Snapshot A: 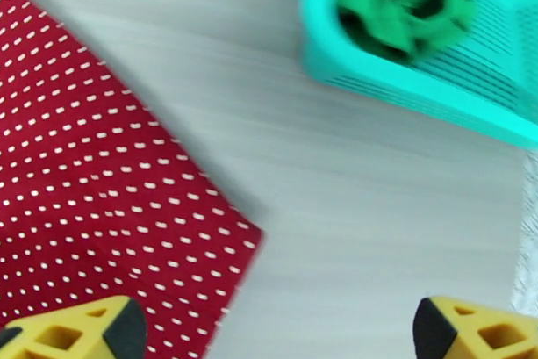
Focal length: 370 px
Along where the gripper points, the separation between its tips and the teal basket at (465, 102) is 123mm.
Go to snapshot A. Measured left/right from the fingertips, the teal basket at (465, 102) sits 101mm to the right.
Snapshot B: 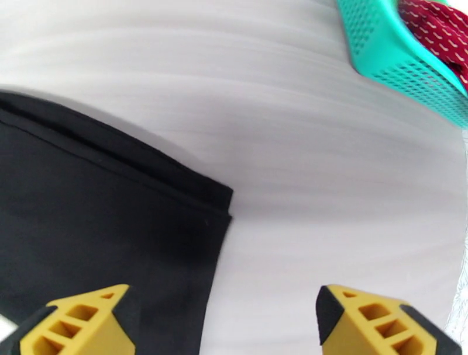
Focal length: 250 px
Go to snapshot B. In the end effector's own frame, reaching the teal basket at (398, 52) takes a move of 137mm to the right, 113mm up and 120mm forward.
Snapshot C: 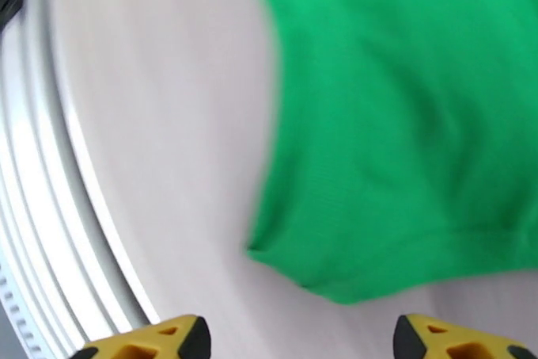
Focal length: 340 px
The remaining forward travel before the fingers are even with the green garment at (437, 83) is 90mm.
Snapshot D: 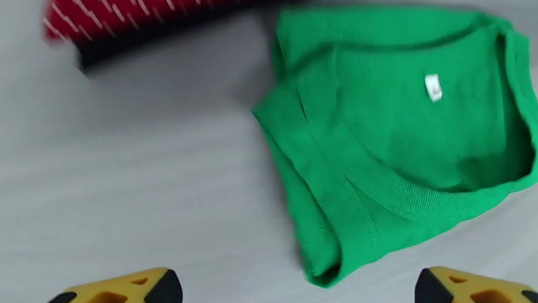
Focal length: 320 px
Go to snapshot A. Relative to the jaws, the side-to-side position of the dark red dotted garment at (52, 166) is 152mm to the left.
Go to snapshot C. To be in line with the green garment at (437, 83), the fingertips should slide 60mm to the right.
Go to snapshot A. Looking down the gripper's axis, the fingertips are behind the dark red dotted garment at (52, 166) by 114mm.
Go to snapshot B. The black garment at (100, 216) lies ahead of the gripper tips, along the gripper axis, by 76mm.
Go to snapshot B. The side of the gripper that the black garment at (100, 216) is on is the left.
